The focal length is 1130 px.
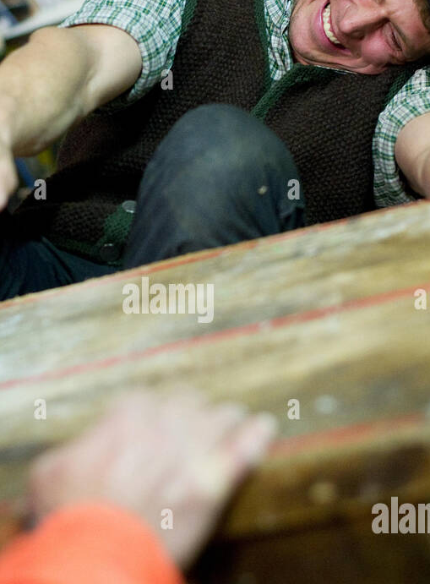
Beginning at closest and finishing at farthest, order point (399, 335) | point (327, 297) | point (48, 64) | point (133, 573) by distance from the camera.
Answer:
point (133, 573)
point (399, 335)
point (327, 297)
point (48, 64)

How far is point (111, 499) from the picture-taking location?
77cm

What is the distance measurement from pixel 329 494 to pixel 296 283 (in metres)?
0.41

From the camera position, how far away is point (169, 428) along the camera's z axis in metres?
0.81

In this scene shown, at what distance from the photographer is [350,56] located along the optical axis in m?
2.06

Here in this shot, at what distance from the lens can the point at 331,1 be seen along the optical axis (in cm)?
205

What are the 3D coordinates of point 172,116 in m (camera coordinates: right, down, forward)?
(-0.08, -0.31, 2.02)

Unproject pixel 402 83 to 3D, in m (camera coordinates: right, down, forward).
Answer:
(0.33, -0.36, 2.00)

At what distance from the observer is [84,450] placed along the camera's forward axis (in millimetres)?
806

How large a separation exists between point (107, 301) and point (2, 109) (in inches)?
19.1

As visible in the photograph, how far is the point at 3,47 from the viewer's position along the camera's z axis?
498 centimetres

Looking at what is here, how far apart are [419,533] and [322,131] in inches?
52.4

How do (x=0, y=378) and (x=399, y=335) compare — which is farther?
(x=0, y=378)

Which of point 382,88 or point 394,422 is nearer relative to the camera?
point 394,422

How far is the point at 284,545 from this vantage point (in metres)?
0.75

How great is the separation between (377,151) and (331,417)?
124 cm

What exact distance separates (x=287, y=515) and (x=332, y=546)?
0.04 meters

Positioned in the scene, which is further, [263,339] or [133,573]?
[263,339]

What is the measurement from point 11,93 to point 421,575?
3.67 feet

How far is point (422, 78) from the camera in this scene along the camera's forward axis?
6.52 feet

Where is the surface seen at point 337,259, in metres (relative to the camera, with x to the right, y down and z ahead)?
(0.12, -0.03, 1.15)

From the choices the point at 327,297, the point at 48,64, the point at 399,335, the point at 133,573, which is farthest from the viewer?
the point at 48,64

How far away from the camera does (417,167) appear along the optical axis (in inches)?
70.6
